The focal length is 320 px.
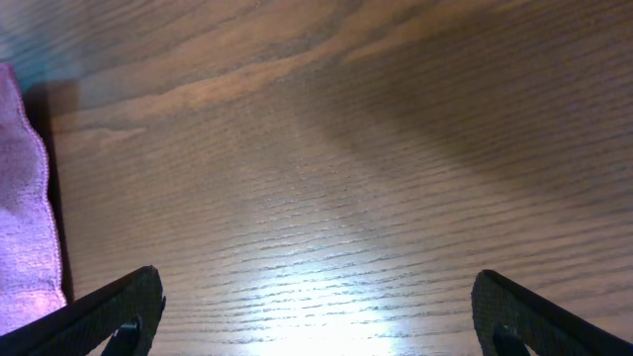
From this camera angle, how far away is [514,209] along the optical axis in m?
0.152

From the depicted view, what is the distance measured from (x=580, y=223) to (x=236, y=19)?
0.689ft

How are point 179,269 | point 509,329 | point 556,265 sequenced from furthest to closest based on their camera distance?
point 179,269 > point 556,265 > point 509,329

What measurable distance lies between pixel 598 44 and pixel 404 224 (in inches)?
4.68

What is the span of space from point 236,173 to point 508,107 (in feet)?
0.491

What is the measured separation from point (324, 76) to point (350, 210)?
75 mm

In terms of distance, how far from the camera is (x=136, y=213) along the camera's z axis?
0.714 ft

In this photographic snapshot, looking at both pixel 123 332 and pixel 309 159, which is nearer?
pixel 123 332

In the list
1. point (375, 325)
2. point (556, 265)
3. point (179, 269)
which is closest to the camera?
point (556, 265)

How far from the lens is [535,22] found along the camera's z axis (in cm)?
14.8

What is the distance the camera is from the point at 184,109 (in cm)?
20.5

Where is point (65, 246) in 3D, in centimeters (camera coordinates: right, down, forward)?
(-18.6, 5.3, 23.8)

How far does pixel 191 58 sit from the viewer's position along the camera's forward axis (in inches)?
7.97

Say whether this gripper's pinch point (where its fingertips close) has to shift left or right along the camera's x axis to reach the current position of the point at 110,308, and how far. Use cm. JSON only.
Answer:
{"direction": "left", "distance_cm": 4.7}

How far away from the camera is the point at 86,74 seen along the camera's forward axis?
0.229m

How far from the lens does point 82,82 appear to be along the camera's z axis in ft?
0.755

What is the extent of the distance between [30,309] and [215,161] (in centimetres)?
19.2

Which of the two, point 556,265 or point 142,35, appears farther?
point 142,35

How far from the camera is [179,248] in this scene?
0.208 metres

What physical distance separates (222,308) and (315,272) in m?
0.067

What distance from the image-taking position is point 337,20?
17.5 centimetres

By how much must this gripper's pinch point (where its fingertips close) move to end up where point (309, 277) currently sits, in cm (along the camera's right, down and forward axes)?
(-0.2, 2.3, 8.8)

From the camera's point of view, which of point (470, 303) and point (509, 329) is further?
point (470, 303)

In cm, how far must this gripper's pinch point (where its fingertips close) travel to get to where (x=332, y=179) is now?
9.0

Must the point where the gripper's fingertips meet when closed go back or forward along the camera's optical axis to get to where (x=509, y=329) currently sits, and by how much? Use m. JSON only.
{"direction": "back", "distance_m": 0.021}

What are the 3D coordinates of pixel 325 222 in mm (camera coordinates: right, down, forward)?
(7, 25, 179)

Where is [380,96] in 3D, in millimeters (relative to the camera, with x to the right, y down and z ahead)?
(35, -42, 169)
